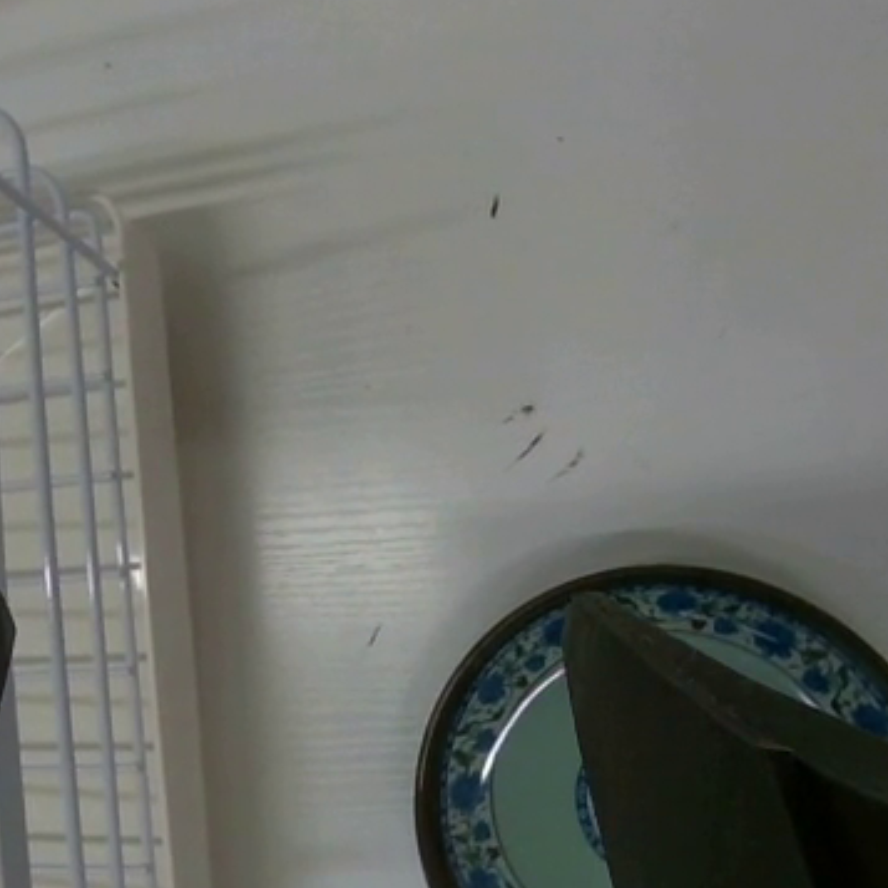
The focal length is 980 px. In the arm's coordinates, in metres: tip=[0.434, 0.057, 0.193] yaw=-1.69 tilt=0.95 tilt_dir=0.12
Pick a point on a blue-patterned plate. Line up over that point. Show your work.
Blue-patterned plate: pixel (511, 844)
Going straight down, the gripper lands at: (472, 571)
Offset right in the image ≈ 0.012 m
Offset up in the image ≈ -0.086 m
Image right, in the arm's axes = (cos(yaw), sin(yaw)) = (cos(-1.69), sin(-1.69)) = (-0.119, -0.993)
Image up, in the arm's axes = (-sin(yaw), cos(yaw)) = (0.993, -0.119)
Move = offset right × image right + offset up × image up = 0.012 × (-0.119, -0.993) + (-0.086) × (0.993, -0.119) = (-0.087, -0.002) m
Goal = tip + move = (0.434, 0.057) + (-0.087, -0.002) = (0.347, 0.055) m
Length of the move = √((-0.087)² + (-0.002)²) = 0.087 m
Lined up before moving (within 0.02 m)? 0.087 ≥ 0.02, so no
